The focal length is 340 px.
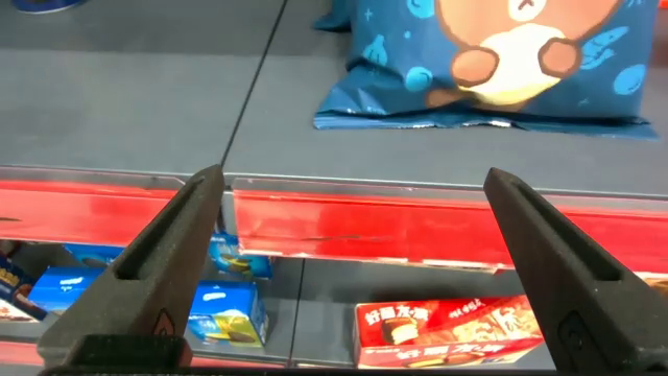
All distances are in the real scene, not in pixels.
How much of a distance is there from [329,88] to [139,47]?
0.560 feet

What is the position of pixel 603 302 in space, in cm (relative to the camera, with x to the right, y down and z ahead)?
(5.6, 2.4, 7.0)

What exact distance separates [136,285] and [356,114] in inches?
6.88

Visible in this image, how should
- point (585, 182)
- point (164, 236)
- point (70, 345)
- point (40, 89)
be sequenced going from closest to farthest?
1. point (70, 345)
2. point (164, 236)
3. point (585, 182)
4. point (40, 89)

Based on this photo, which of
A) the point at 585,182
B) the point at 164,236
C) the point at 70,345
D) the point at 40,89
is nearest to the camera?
the point at 70,345

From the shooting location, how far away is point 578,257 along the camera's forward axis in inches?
3.26

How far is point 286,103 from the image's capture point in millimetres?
244

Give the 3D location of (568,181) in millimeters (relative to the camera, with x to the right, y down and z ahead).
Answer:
(134, -3, 193)

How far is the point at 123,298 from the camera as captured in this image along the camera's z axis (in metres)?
0.070

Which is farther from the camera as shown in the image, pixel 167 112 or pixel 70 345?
pixel 167 112

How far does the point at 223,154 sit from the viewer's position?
0.215 meters

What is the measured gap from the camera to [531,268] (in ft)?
0.307

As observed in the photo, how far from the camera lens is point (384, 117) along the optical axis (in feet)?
0.726

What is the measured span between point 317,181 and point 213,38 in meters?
0.184

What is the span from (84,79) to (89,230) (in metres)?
0.126

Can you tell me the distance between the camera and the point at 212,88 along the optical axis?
255 mm

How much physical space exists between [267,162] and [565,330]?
0.168 m

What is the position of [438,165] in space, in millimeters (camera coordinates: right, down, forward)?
(64, -13, 206)

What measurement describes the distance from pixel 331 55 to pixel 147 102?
0.144m

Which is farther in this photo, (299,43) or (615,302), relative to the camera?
(299,43)

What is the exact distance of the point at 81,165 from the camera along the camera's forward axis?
20.7cm

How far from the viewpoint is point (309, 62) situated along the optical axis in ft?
0.899

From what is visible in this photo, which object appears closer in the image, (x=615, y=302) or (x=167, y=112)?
(x=615, y=302)
